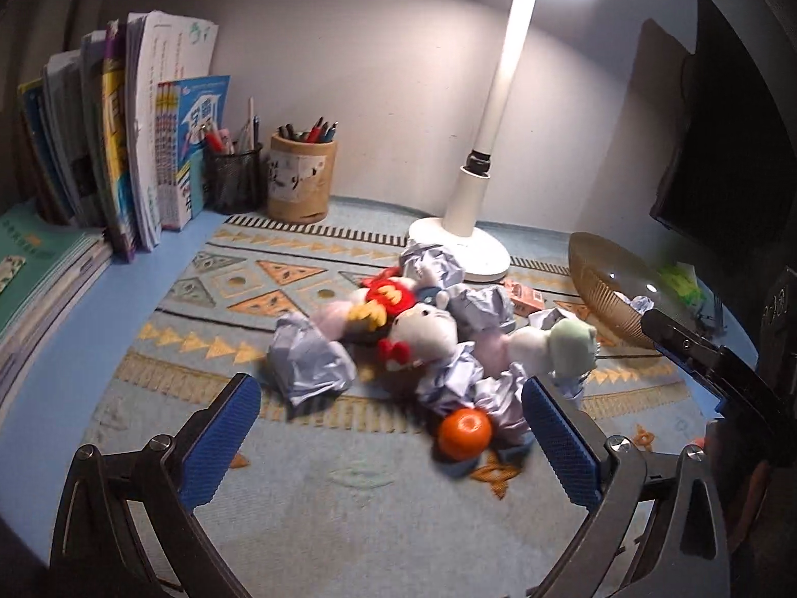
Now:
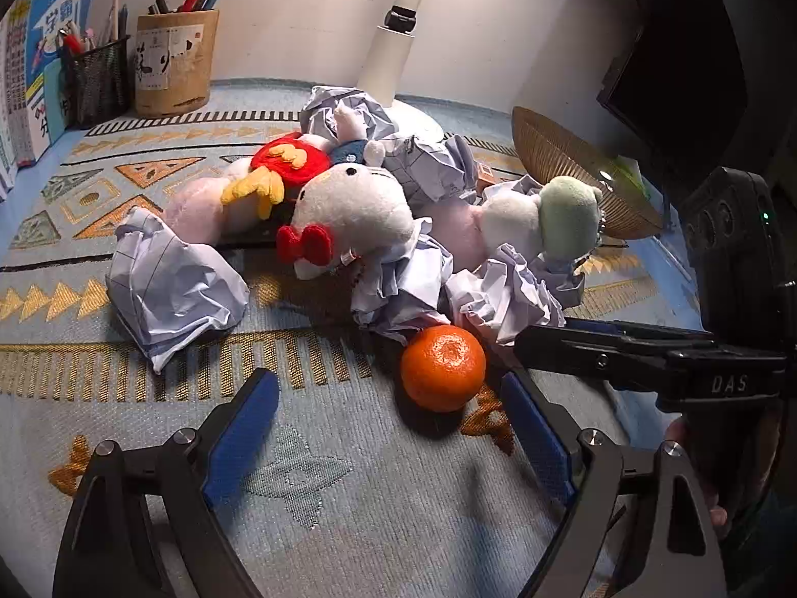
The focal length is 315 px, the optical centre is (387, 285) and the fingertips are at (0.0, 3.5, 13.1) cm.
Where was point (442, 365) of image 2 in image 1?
[462, 430]
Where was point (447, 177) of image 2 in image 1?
[486, 318]
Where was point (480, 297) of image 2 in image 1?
[490, 396]
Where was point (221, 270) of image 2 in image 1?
[344, 358]
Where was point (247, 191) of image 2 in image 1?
[364, 315]
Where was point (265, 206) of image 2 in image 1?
[373, 325]
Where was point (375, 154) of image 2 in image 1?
[442, 300]
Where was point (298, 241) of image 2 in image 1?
[391, 350]
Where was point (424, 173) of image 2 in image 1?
[472, 314]
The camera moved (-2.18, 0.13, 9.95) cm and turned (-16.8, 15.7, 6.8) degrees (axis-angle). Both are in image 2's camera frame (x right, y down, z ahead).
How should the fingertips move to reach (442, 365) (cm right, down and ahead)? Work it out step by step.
In image 1: (462, 430)
Lens distortion: too large to triangulate
Depth by eye ≈ 12.6 cm
Right of the camera = (x − centre x) × depth ÷ focal length = (442 − 387) × 12.6 ÷ 315 = 2.2 cm
Down from the camera = (y − centre y) × depth ÷ focal length = (365 − 285) × 12.6 ÷ 315 = 3.2 cm
From the fingertips = (right, down, depth) − fingertips = (2.2, 3.2, 12.6) − (0.0, 3.5, 13.1) = (2.2, -0.3, -0.5) cm
Between the fingers? maybe
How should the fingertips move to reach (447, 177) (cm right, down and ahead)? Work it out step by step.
In image 1: (486, 318)
Lens distortion: small
Corrected for the turn = (486, 318) rotated by (16.8, -15.7, -6.8) degrees = (395, 218)
Parallax in x = 395 − 447 = -52 px
Pixels from centre = 395 − 387 = 8 px
Depth = (focal length × move right − pixels from centre × move ahead) ÷ parallax = (315 × (-2.18) − 8 × 9.95) ÷ (-52) = (-686.7 − 79.6) ÷ (-52) = -766.3 ÷ (-52) = 14.7 cm
Right of the camera ≈ 3.0 cm
Down from the camera ≈ -5.3 cm
From the fingertips = (right, down, depth) − fingertips = (3.0, -5.3, 14.7) − (0.0, 3.5, 13.1) = (3.0, -8.8, 1.6) cm
Between the fingers? no
